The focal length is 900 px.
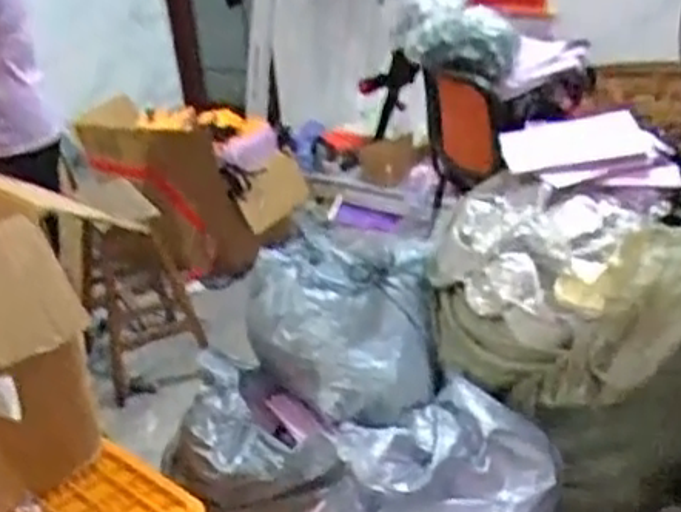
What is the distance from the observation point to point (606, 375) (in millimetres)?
1516

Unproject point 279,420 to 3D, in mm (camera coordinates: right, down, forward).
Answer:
(-117, 318, 1721)

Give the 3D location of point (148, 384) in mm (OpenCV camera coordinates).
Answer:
(-520, 350, 2425)

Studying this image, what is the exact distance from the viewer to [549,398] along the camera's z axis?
64.68 inches

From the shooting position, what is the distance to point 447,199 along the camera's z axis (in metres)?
2.948

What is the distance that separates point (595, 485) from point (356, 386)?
0.560m

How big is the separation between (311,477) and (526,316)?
48.4cm

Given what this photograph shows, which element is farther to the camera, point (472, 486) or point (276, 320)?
point (276, 320)

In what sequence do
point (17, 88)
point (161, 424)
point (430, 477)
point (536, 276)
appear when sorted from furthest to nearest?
point (161, 424) > point (17, 88) > point (536, 276) > point (430, 477)

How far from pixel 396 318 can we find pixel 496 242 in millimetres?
239

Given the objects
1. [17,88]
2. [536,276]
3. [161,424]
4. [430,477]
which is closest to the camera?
[430,477]

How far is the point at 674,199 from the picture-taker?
168.9 cm

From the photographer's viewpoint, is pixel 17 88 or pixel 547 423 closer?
pixel 547 423

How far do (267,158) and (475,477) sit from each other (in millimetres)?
1673

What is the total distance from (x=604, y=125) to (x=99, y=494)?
1.210m

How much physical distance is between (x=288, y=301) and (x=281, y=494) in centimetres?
39.1

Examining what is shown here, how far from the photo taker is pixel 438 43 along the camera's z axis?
2277 millimetres

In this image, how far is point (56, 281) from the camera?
4.286 ft

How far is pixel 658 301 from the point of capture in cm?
152.8

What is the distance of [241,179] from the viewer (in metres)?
2.970

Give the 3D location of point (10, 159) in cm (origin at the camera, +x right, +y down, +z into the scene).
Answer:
(-75.3, -21.7, 207.9)

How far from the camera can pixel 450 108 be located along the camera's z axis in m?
2.277

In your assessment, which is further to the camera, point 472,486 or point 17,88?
point 17,88
